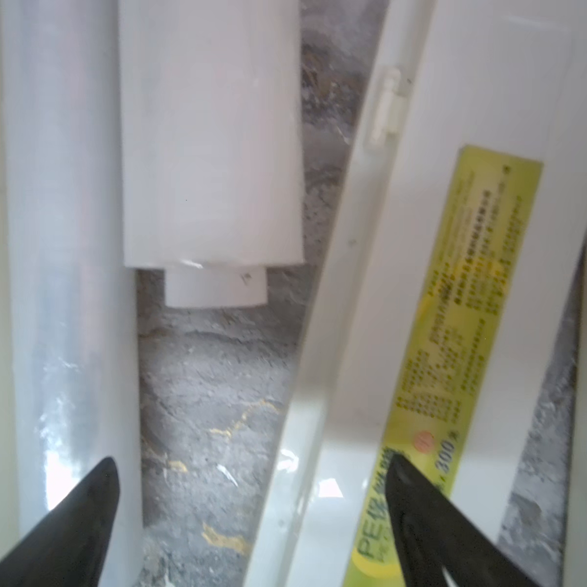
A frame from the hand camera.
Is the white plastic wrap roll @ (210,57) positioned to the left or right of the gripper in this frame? Left.
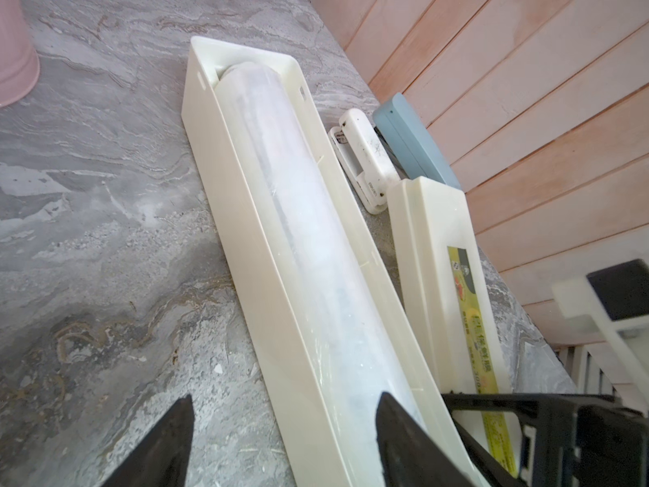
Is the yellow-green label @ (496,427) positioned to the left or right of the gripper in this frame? Right.
